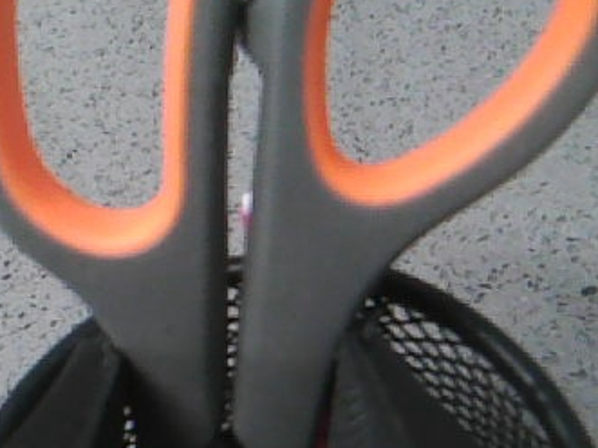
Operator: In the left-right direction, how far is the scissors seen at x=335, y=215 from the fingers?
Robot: 0.5 in to the right
